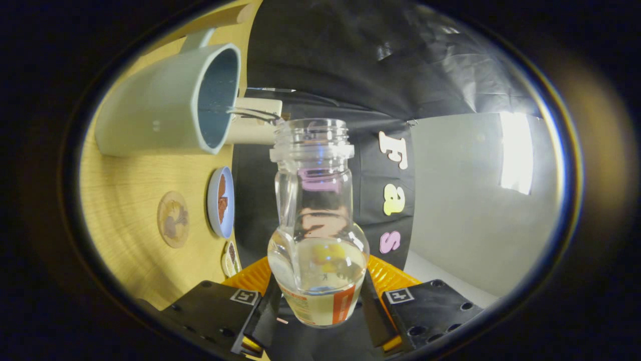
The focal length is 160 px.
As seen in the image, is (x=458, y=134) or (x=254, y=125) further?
(x=458, y=134)

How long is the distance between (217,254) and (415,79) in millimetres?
1210

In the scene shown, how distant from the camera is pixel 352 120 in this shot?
3.637 ft

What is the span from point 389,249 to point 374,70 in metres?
1.424

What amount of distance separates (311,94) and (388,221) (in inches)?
47.66

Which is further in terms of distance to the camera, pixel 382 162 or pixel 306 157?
pixel 382 162

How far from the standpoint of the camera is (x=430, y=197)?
1464 mm

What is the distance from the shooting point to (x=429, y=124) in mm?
1359

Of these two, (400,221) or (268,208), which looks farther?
(400,221)

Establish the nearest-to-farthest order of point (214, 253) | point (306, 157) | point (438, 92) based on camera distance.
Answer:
point (306, 157), point (214, 253), point (438, 92)

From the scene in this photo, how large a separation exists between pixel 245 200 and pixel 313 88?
0.853 metres

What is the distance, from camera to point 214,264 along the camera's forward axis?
0.860 feet

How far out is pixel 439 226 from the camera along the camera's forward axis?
4.534 ft

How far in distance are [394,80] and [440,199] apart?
1.344 m

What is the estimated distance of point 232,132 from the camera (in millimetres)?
326

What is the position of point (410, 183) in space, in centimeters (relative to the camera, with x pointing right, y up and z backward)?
(81.1, 3.7, -139.7)

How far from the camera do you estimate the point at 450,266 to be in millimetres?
1186

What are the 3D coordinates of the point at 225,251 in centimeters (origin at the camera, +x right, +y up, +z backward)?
(-26.4, -19.9, -34.8)

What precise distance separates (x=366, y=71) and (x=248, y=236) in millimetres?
1146

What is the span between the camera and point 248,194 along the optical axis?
0.758 metres

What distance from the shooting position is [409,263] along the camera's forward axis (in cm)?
147.4

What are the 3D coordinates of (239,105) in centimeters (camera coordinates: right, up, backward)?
(-20.3, 22.5, -31.2)

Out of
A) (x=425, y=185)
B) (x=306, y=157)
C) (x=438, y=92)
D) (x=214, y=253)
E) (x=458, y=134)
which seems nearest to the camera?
(x=306, y=157)
